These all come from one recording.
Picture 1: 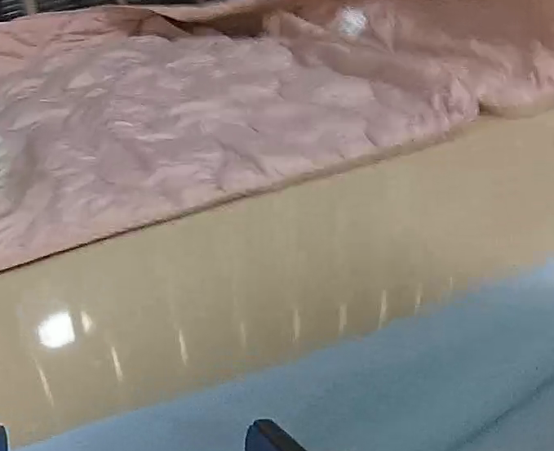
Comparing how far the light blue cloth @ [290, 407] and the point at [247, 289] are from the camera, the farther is the point at [247, 289].
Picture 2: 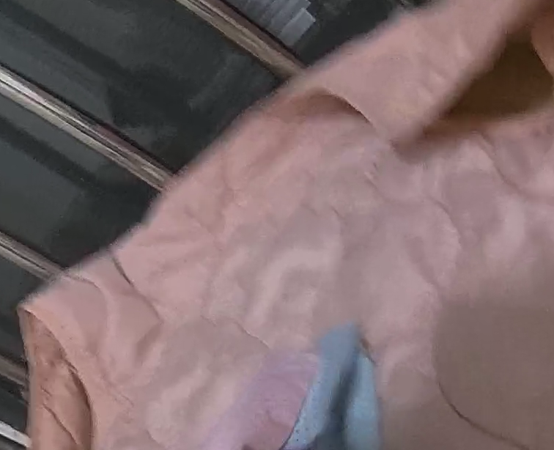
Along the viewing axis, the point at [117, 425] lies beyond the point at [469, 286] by 20 cm.
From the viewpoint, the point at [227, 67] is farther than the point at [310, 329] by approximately 18 cm.
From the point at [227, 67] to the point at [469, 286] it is 31 cm.
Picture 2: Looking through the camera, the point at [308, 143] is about 38 cm away.
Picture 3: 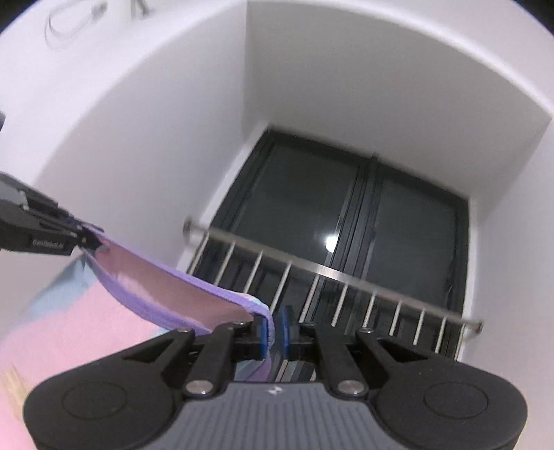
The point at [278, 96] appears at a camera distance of 125 cm.
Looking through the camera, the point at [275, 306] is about 108 cm away.
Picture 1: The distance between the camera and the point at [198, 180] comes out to 37 cm.
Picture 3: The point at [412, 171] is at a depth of 140 cm.
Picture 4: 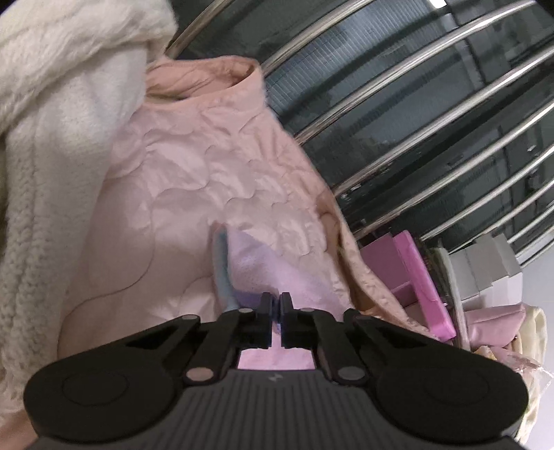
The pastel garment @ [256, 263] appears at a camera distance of 19 cm.
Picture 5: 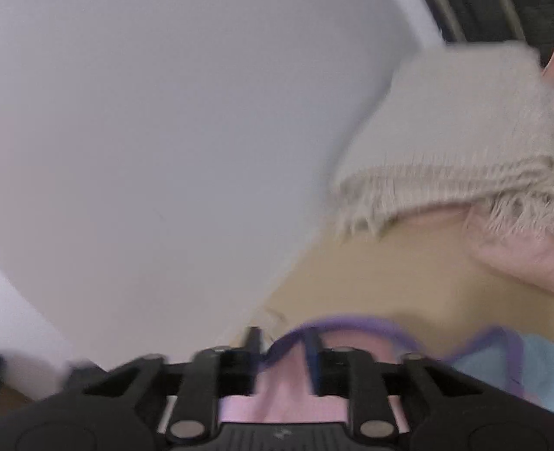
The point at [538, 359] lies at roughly 15 cm from the camera.
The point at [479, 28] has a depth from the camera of 48 cm.
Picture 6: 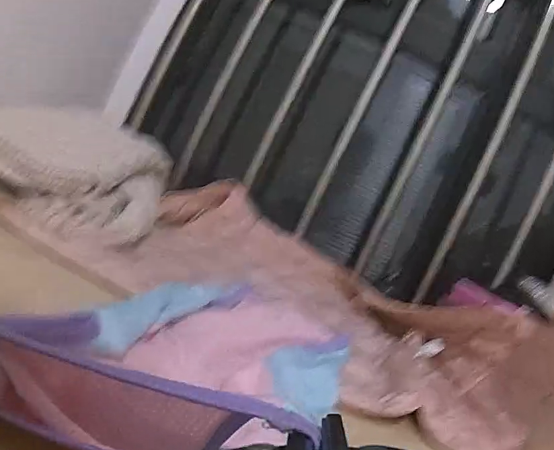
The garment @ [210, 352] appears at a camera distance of 39 cm.
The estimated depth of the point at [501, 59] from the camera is 97 cm.
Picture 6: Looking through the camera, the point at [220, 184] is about 93 cm away.
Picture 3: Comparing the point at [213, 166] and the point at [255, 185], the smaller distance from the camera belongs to the point at [213, 166].
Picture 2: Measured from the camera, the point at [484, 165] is 21 cm away.
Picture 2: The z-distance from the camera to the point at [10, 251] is 43 cm.
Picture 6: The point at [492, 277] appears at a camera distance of 93 cm.
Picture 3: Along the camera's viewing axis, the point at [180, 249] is 119 cm out.
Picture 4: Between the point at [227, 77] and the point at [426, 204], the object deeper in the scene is the point at [426, 204].
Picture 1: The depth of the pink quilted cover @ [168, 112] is 49 cm.
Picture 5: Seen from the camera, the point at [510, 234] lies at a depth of 24 cm.
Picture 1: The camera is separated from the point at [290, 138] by 42 cm.
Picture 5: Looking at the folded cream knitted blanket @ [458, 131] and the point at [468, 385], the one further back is the folded cream knitted blanket @ [458, 131].
